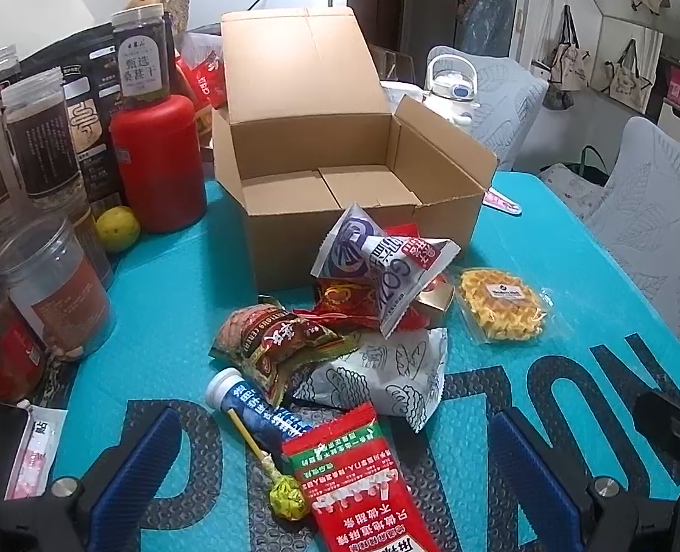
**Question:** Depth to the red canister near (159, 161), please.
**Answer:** The red canister near (159, 161) appears at a camera distance of 36.1 centimetres.

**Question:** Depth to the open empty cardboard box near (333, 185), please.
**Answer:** The open empty cardboard box near (333, 185) appears at a camera distance of 50.2 centimetres.

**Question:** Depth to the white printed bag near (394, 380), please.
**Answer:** The white printed bag near (394, 380) appears at a camera distance of 22.8 centimetres.

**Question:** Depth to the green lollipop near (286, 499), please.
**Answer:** The green lollipop near (286, 499) appears at a camera distance of 18.3 centimetres.

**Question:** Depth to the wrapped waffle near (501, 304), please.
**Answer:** The wrapped waffle near (501, 304) appears at a camera distance of 31.2 centimetres.

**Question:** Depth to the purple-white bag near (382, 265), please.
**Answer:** The purple-white bag near (382, 265) appears at a camera distance of 21.9 centimetres.

